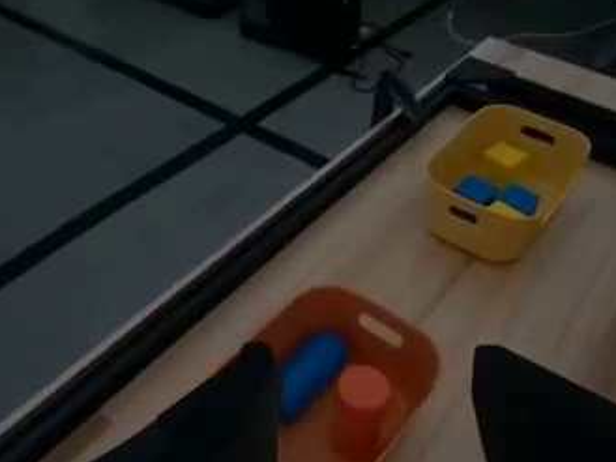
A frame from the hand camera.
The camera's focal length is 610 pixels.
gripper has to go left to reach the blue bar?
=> yes
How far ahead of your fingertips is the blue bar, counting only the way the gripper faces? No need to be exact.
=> 0.24 metres
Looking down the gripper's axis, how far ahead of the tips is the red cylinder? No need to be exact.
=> 0.19 metres
